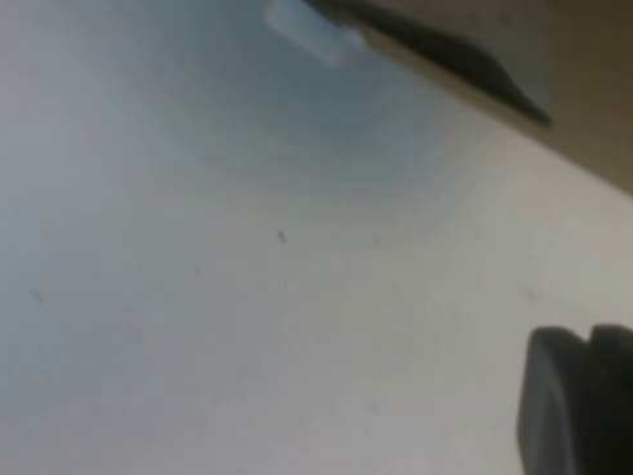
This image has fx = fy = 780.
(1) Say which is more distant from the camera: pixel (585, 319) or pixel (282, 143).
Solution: Pixel (282, 143).
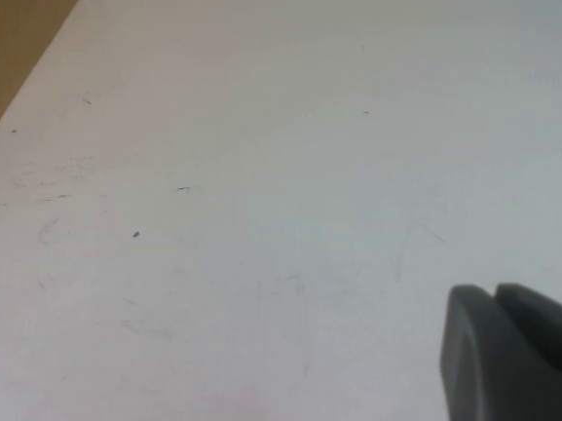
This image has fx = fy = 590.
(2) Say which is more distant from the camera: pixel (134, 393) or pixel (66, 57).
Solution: Pixel (66, 57).
